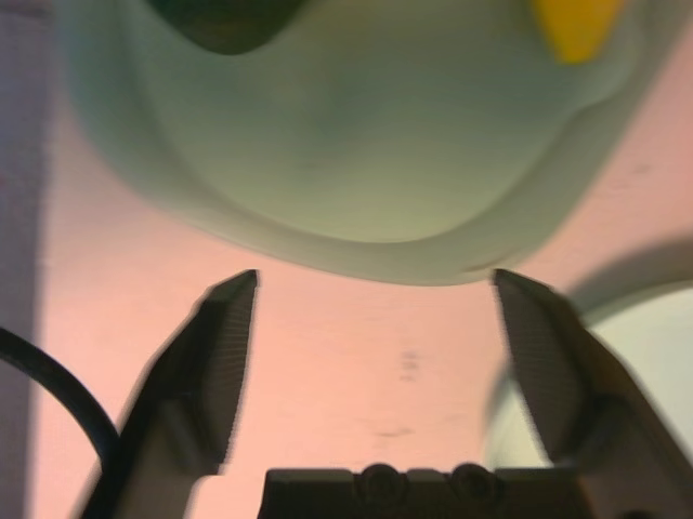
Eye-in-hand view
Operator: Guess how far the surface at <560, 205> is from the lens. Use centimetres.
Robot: 18.2 centimetres
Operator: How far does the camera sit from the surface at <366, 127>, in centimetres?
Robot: 17.0 centimetres
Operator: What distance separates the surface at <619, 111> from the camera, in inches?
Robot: 6.5 inches
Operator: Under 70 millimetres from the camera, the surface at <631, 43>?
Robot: no
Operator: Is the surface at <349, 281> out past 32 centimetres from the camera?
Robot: no
